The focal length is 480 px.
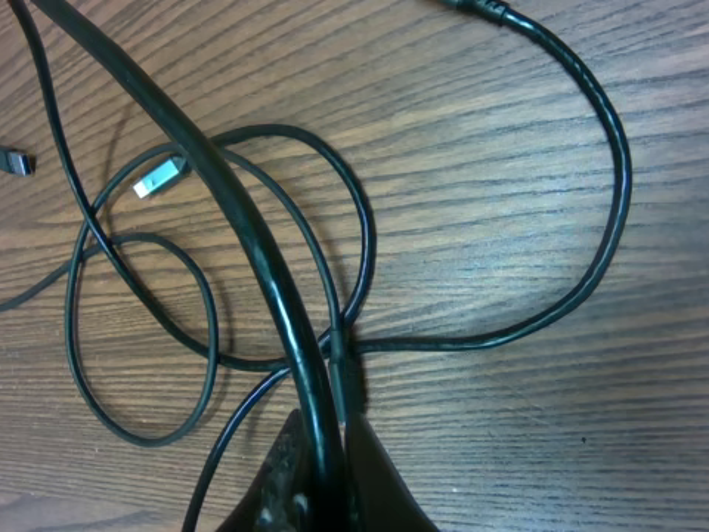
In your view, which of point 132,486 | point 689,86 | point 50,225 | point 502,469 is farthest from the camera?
point 50,225

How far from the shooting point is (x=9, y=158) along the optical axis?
275mm

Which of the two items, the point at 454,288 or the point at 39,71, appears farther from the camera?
the point at 39,71

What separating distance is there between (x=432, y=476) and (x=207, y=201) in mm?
153

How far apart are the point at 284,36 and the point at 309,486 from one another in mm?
191

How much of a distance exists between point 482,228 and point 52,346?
250 millimetres

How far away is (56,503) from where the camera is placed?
0.27 metres

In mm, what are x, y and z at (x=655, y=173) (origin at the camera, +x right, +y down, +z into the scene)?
(94, -29, 151)

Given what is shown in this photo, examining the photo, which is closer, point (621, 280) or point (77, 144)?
point (621, 280)

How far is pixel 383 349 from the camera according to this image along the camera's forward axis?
18.7 cm

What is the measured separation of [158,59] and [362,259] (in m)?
0.15

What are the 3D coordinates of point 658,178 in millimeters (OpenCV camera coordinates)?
(94, -27, 151)

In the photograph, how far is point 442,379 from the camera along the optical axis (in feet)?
0.59

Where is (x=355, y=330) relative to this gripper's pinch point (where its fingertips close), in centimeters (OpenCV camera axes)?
(0.4, -0.9, 9.9)

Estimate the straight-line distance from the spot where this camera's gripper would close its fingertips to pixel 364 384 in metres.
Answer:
0.10

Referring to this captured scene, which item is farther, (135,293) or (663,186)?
(135,293)

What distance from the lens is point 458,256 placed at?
176 millimetres

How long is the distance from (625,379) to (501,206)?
0.226 ft

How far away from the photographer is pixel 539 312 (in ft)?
0.54

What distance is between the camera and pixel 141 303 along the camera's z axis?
24.2 centimetres

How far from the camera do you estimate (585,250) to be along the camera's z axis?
0.524 ft

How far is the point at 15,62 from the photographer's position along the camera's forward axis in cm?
28.4

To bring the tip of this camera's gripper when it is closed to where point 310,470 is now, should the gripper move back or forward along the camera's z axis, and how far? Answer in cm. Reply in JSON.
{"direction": "back", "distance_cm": 2.3}

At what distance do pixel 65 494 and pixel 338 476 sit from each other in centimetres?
27.6

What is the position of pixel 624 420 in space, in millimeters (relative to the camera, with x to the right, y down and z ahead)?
(87, 50, 156)

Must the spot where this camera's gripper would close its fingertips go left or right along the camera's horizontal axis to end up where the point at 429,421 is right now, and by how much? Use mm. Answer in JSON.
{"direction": "right", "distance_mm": 31}

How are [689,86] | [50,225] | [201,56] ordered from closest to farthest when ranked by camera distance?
[689,86] → [201,56] → [50,225]
